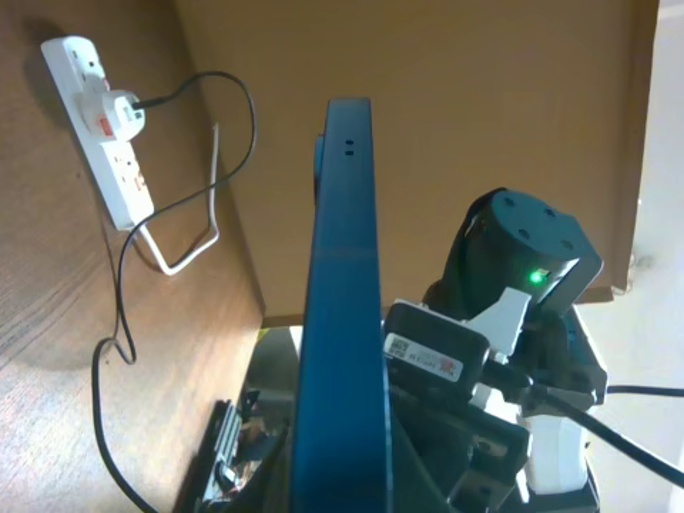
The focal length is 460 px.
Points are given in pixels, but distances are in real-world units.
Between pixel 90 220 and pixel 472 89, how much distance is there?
63.6cm

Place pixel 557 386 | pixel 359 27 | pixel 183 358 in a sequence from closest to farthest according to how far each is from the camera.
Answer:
pixel 557 386 < pixel 183 358 < pixel 359 27

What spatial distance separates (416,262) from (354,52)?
16.74 inches

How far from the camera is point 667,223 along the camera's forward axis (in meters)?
2.541

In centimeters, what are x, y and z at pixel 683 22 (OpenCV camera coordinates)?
(159.9, -109.7, 210.0)

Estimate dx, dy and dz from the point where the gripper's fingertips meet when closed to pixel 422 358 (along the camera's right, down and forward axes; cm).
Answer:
(2.9, 0.5, 8.2)

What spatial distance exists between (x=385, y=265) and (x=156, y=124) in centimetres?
51.7

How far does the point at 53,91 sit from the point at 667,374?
363.7 cm

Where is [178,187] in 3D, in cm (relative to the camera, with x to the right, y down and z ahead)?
(-24.7, -10.5, 70.9)

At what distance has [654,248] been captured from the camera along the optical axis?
2620 millimetres

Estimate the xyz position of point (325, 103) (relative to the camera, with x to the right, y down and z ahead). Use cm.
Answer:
(-2.9, -27.8, 84.1)

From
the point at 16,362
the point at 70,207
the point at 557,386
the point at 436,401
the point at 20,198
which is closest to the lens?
the point at 436,401

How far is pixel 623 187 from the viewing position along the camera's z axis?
857 mm

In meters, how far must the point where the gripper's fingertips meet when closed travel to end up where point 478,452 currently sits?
0.162

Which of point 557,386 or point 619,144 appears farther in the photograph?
point 619,144

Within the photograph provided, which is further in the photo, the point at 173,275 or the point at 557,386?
the point at 173,275

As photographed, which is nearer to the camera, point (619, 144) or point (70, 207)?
point (70, 207)

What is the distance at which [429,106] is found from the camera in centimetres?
82.3

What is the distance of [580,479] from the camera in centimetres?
41.3

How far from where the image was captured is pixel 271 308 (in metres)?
1.062

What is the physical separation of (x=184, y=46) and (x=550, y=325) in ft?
2.528

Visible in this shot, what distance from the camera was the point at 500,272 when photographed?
0.811 feet

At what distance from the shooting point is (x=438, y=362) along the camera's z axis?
17.6cm

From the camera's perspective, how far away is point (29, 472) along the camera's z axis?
374mm

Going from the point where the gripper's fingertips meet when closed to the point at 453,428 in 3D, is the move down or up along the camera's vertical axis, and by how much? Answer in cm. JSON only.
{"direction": "down", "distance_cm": 4.9}

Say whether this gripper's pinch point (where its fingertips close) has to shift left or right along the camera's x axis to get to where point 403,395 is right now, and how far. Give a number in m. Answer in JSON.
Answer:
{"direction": "right", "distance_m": 0.028}

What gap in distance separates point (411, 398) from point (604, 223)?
83.6 centimetres
